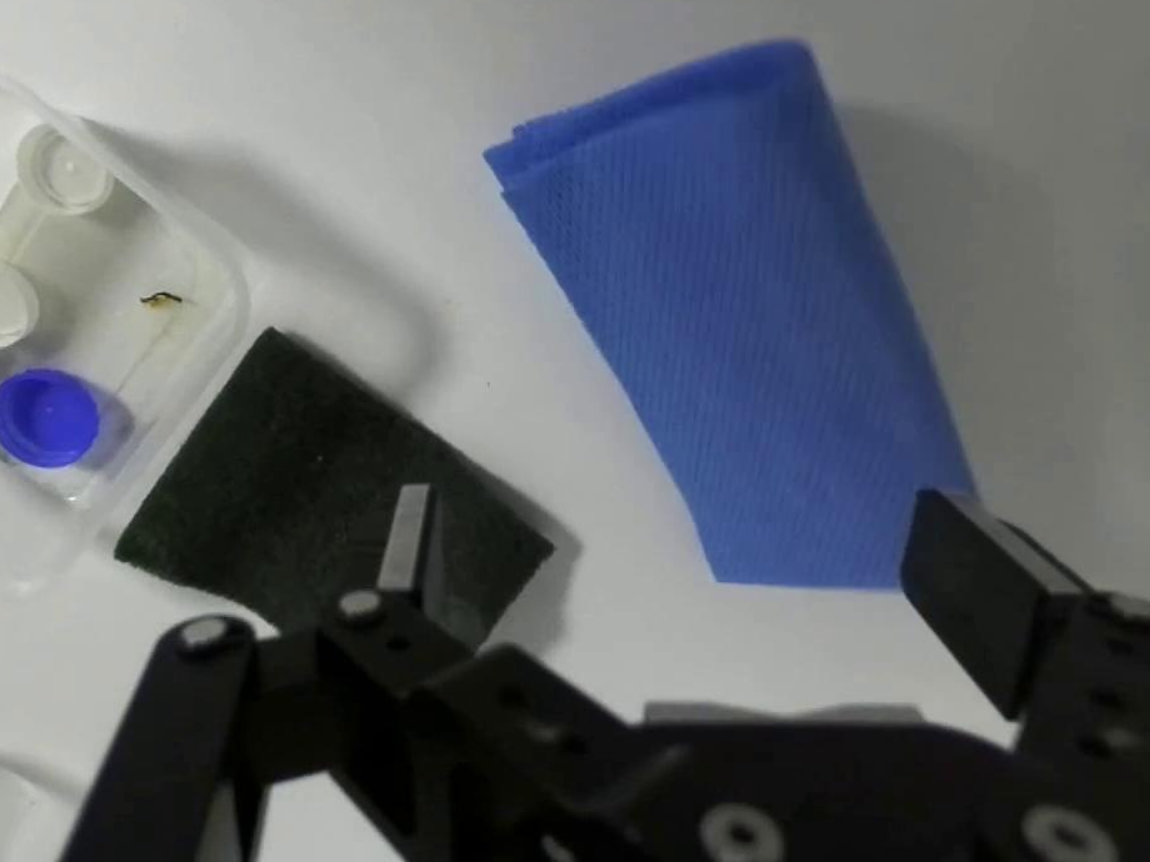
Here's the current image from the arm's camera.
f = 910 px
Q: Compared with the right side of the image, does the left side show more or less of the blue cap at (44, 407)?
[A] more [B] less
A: A
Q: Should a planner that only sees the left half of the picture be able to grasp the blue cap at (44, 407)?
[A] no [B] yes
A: B
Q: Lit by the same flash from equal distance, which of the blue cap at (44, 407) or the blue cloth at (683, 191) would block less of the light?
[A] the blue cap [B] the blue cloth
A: A
